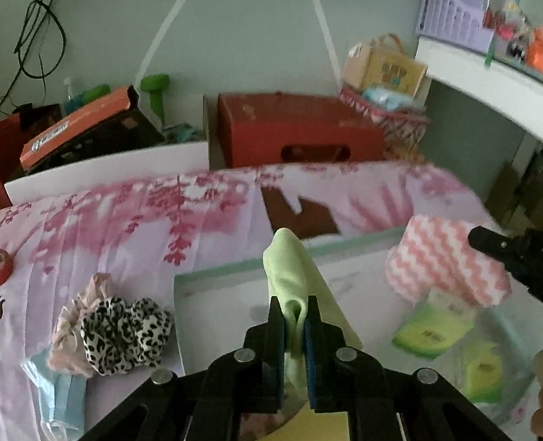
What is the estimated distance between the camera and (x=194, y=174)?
1.255ft

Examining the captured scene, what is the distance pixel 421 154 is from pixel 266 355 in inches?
27.00

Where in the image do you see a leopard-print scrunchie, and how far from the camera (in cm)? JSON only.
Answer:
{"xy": [123, 332], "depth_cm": 16.4}

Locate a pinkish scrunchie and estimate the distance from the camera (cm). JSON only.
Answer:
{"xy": [72, 323], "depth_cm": 15.9}

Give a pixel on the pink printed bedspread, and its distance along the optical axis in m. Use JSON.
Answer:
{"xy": [119, 216], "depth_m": 0.297}

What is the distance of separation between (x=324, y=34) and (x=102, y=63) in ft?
1.845

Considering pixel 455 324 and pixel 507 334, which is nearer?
pixel 455 324

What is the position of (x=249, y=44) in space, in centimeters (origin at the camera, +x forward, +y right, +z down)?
(54.9, -6.2, -43.5)

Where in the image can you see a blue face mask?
(63, 396)

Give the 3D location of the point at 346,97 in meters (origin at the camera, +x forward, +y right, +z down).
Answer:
(0.646, 0.198, -0.337)

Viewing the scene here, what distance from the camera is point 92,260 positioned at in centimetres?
24.0

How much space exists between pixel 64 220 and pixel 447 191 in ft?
2.011

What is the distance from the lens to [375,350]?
7.51 inches

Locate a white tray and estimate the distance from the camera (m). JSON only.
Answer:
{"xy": [222, 280], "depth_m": 0.226}

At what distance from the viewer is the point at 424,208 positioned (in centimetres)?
35.3

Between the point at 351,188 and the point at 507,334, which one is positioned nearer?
the point at 507,334

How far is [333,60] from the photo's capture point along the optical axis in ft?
2.025

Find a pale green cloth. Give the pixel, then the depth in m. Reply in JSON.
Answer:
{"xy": [291, 280], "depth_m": 0.113}

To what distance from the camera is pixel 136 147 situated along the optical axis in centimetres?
41.4

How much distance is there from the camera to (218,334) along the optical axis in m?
0.196

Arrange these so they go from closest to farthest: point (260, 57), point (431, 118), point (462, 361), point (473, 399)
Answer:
point (473, 399)
point (462, 361)
point (260, 57)
point (431, 118)

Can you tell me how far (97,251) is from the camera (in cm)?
25.0

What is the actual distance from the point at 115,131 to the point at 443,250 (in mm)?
454
